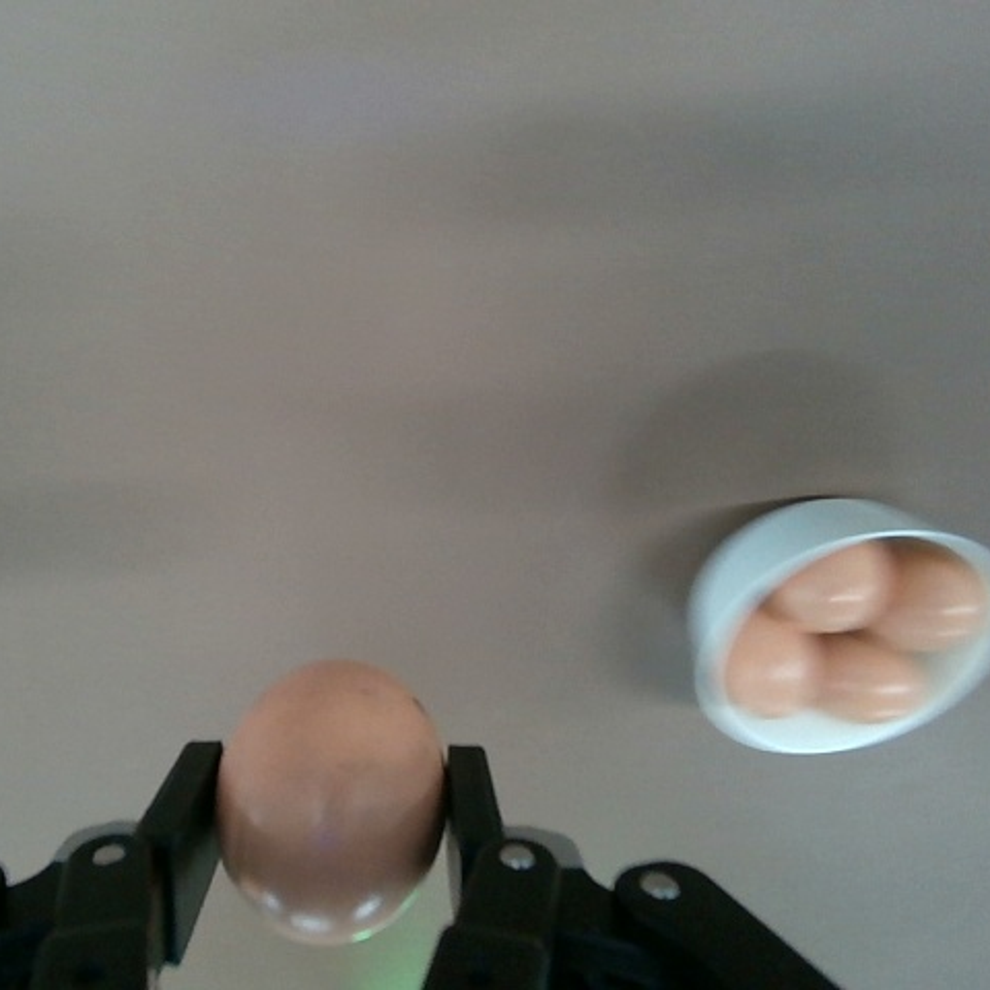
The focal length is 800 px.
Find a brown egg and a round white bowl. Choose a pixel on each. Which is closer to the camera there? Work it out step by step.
Brown egg: at (331, 795), depth: about 13.5 cm
Round white bowl: at (836, 737), depth: about 34.9 cm
Compare the depths: 13.5 < 34.9
Closer: brown egg
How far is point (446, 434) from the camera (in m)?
0.316
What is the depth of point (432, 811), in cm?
14.2
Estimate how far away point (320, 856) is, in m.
0.132
